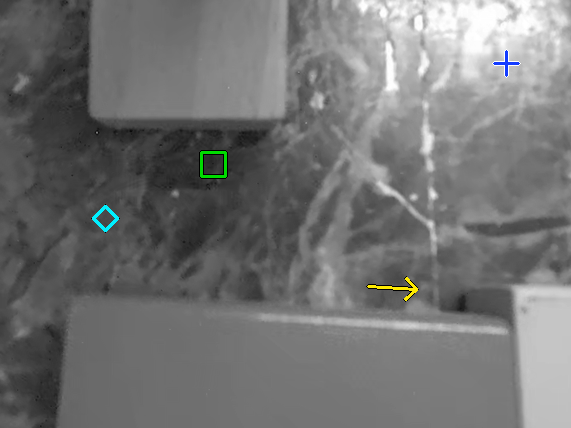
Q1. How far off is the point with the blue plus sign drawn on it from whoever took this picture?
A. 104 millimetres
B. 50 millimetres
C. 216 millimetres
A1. A

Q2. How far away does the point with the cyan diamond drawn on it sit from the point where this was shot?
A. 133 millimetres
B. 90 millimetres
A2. B

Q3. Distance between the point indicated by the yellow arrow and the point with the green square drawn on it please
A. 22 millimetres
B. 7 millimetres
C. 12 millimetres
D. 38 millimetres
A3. D

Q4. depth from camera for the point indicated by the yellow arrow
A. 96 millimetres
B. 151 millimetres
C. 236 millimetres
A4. A

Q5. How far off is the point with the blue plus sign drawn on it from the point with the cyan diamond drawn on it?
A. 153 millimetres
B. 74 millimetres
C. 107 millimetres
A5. B

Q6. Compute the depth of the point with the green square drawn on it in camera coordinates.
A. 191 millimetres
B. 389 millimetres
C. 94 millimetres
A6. C

